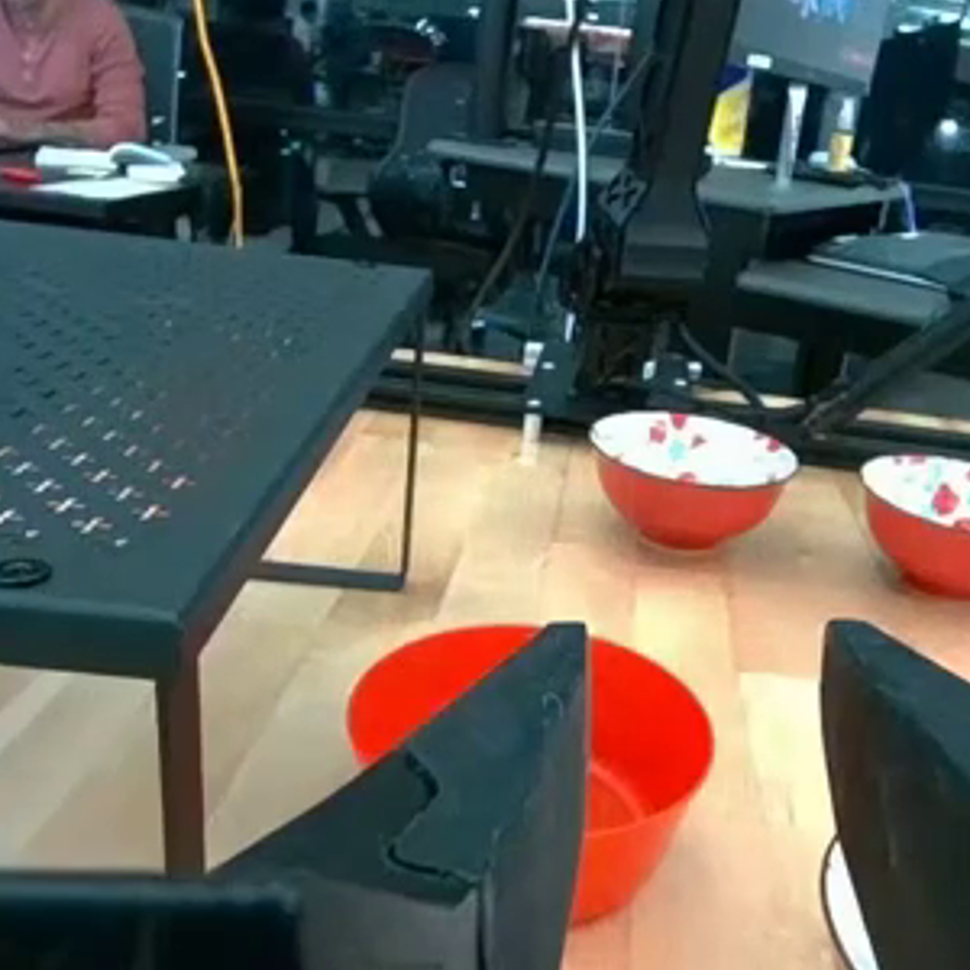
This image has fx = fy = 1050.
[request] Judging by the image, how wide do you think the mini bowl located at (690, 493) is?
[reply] 110 millimeters
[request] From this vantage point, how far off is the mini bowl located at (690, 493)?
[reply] That's 555 millimeters.
